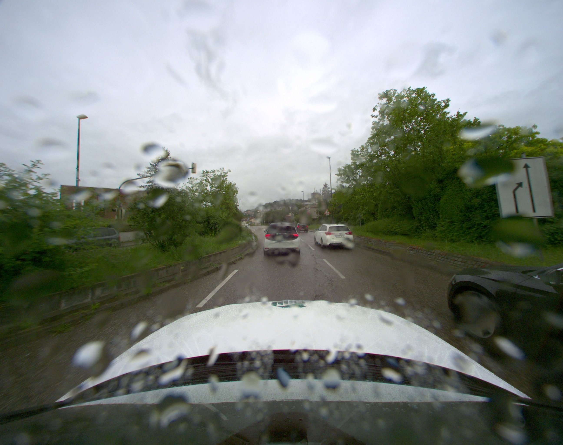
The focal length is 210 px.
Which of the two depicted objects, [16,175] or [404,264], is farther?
[404,264]

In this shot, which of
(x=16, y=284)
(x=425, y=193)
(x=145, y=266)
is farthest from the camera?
(x=425, y=193)

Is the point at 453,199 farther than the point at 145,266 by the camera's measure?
Yes

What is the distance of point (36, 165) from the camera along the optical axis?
3882 mm

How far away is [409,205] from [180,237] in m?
12.5

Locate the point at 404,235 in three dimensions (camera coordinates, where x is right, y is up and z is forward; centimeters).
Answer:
(720, -87, 1269)

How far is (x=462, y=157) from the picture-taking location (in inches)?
358

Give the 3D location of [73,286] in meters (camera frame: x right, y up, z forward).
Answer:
(-3.59, -1.09, 3.56)

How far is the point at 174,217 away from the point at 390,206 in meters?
15.2

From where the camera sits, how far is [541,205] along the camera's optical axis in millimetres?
5473

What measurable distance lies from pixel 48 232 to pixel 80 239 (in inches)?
17.7

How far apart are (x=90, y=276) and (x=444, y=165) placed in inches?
511

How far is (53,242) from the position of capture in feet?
10.8

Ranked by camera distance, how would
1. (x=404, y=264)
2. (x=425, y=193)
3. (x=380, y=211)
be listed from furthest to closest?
(x=380, y=211), (x=425, y=193), (x=404, y=264)

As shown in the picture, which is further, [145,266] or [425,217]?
[425,217]

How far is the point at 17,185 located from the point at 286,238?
748 centimetres

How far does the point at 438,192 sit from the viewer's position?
1004cm

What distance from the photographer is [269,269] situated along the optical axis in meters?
9.17

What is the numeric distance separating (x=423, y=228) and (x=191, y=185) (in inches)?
2352

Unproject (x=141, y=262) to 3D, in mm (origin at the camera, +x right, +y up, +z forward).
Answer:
(-3492, -988, 5103)

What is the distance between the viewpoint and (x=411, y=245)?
9333mm

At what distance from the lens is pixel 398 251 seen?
31.4ft

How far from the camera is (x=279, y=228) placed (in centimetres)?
945
